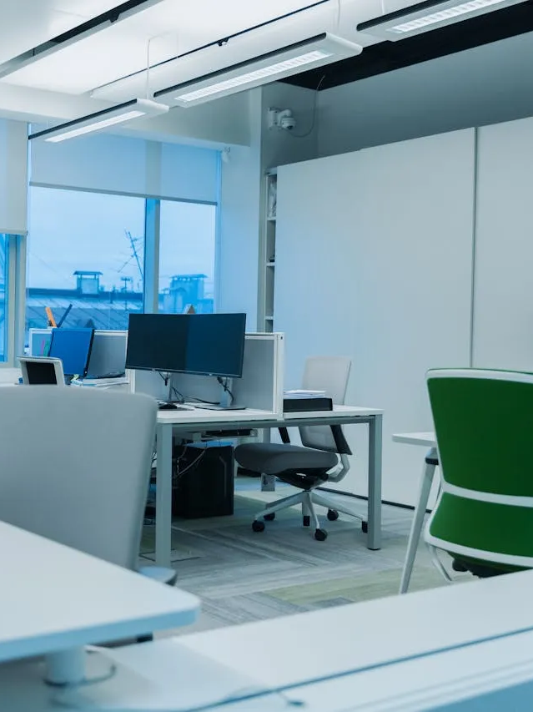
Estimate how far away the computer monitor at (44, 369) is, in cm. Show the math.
Opposite edges: (20, 371), (63, 371)
Real span ≈ 25.0 cm
Apparent span = 63 - 20 = 43 px
Focal length ≈ 910 px
Depth = focal length * real span / apparent span = 910 * 25.0 / 43 = 529.1 cm
